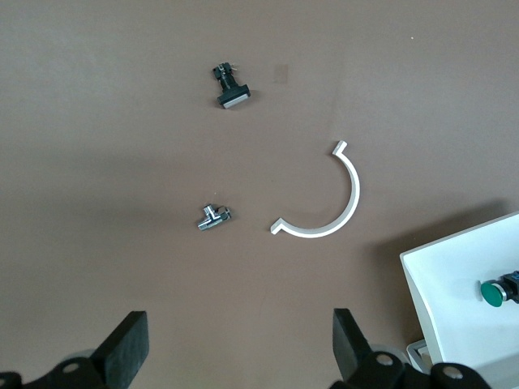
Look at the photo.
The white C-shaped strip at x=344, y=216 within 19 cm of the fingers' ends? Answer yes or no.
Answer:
no
